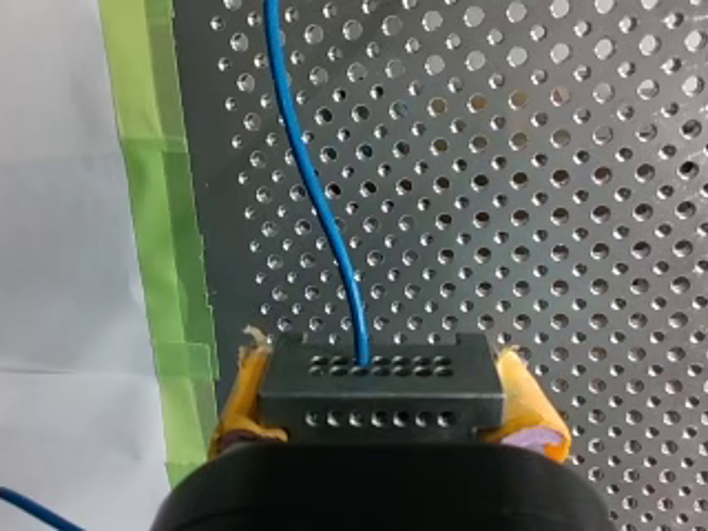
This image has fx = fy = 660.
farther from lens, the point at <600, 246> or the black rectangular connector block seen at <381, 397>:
The point at <600, 246>
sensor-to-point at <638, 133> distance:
32.8 centimetres
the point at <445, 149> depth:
35.1 centimetres
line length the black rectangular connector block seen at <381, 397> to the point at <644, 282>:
29.0 centimetres
